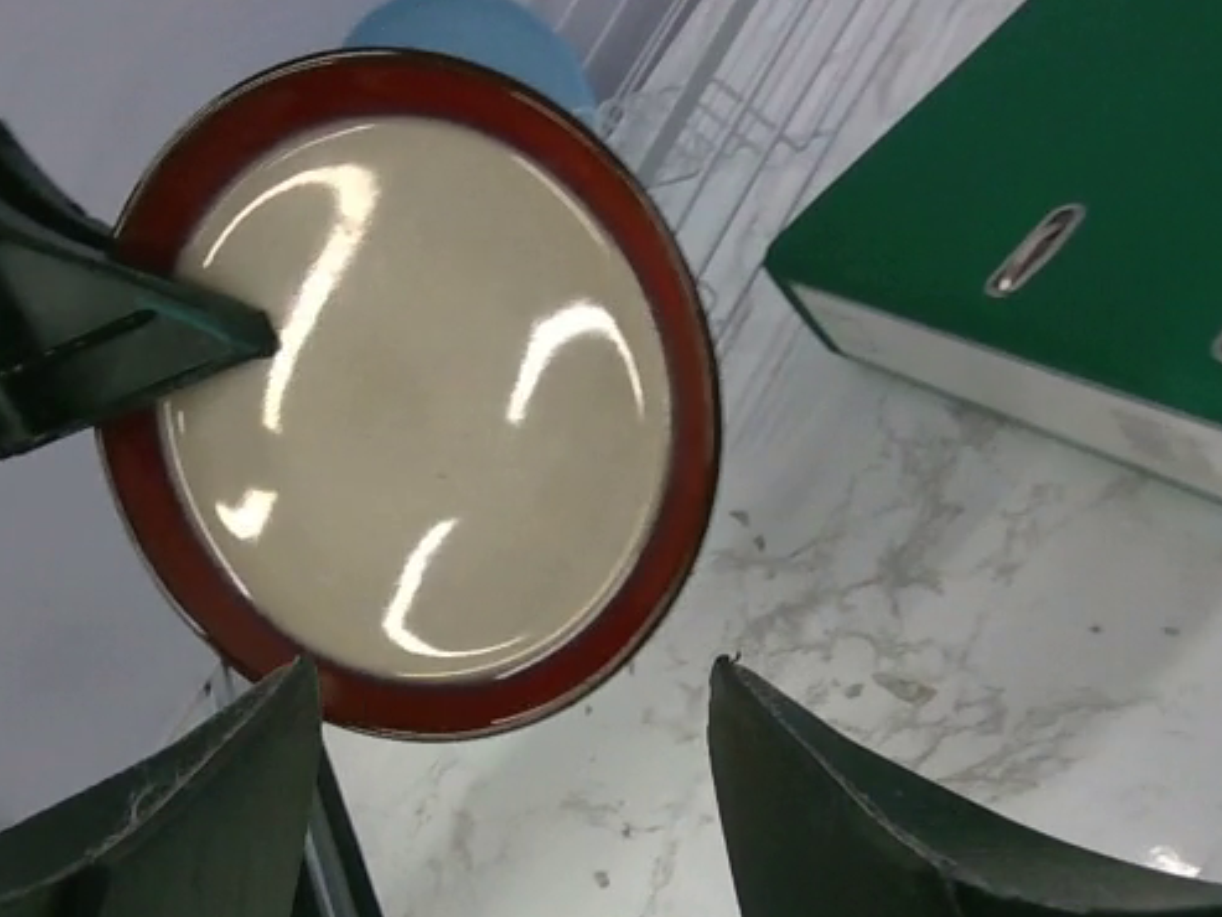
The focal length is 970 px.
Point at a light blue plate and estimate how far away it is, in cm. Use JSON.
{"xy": [472, 26], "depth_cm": 61.7}
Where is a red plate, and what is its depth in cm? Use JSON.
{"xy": [340, 87], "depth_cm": 26.3}
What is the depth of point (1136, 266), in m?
0.295
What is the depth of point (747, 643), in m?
0.441
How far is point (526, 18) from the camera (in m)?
0.619
